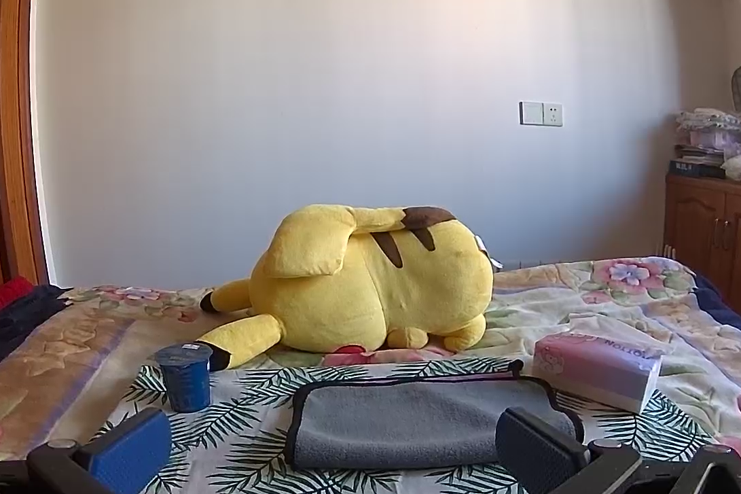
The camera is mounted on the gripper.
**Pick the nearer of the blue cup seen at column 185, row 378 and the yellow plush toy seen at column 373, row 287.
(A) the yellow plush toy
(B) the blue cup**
B

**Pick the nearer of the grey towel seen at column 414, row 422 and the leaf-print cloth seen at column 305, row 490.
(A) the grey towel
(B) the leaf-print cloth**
B

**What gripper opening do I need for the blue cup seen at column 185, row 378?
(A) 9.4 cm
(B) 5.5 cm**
B

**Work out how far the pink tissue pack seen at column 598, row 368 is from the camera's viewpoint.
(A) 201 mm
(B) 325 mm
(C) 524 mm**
C

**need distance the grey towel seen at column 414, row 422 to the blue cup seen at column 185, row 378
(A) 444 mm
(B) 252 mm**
B

